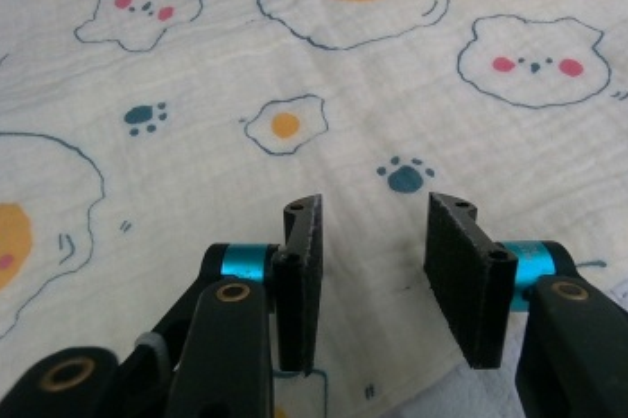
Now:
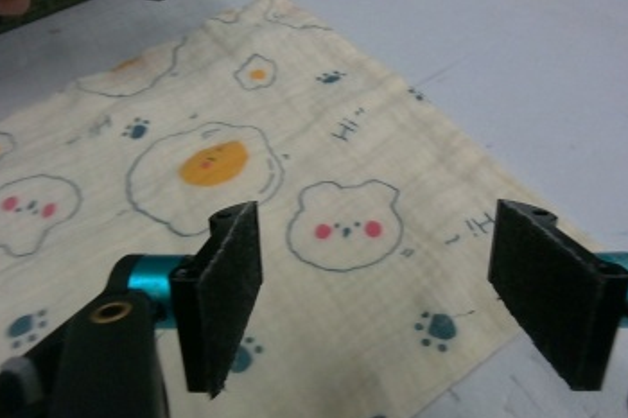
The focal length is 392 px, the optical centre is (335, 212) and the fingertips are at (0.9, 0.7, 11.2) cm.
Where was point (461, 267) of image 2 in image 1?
out of view
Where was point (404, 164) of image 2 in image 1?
[608, 6]
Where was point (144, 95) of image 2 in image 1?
out of view
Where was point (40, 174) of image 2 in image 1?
out of view
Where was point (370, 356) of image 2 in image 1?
[584, 195]
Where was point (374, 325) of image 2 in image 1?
[580, 166]
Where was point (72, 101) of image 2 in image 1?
out of view
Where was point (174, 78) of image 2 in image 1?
out of view
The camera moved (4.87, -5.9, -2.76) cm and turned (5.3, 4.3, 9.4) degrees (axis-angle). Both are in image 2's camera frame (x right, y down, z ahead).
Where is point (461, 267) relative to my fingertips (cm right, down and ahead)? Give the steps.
Same point in image 1: out of view, so can't triangulate
Depth ≈ 16.3 cm
Right of the camera = (x - centre x) × depth / focal length = (461 - 335) × 16.3 / 392 = 5.2 cm
Down from the camera = (y - centre y) × depth / focal length = (267 - 212) × 16.3 / 392 = 2.3 cm
From the fingertips = (right, down, depth) - fingertips = (5.2, 2.3, 16.3) - (0.9, 0.7, 11.2) = (4.3, 1.6, 5.1) cm
Between the fingers? no
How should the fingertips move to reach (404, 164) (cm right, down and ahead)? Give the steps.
Same point in image 1: (608, 6)
Lens distortion: small
Corrected for the turn = (608, 6) rotated by (-5.3, -4.3, -9.4) degrees = (525, 23)
Disparity in y = 23 - 164 = -141 px
Pixels from centre = 23 - 212 = -189 px
Depth = (focal length × move down - pixels from centre × move ahead) / disparity = (392 × (-5.9) - (-189) × (-2.76)) / (-141) = (-2312.8 - 521.64) / (-141) = -2834.44 / (-141) = 20.1 cm
Right of the camera = (x - centre x) × depth / focal length = (404 - 335) × 20.1 / 392 = 3.5 cm
Down from the camera = (y - centre y) × depth / focal length = (164 - 212) × 20.1 / 392 = -2.5 cm
From the fingertips = (right, down, depth) - fingertips = (3.5, -2.5, 20.1) - (0.9, 0.7, 11.2) = (2.6, -3.2, 8.9) cm
Between the fingers? no
